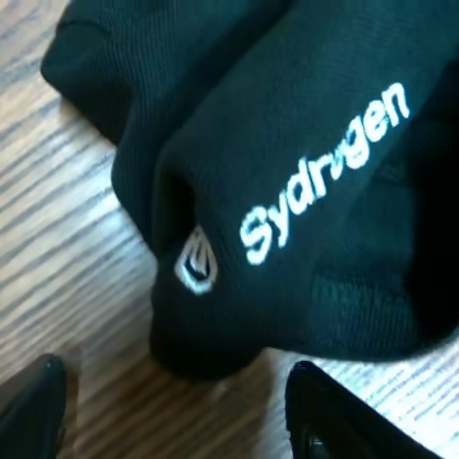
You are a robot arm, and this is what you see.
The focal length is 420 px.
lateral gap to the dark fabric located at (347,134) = right 3.0 centimeters
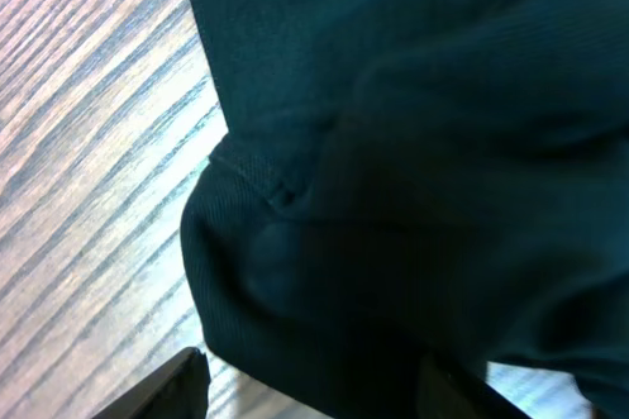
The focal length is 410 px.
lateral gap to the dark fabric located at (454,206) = right 3.6 centimeters
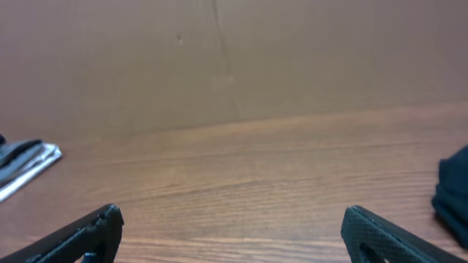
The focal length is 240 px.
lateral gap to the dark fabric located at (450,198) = right 26.3 centimeters
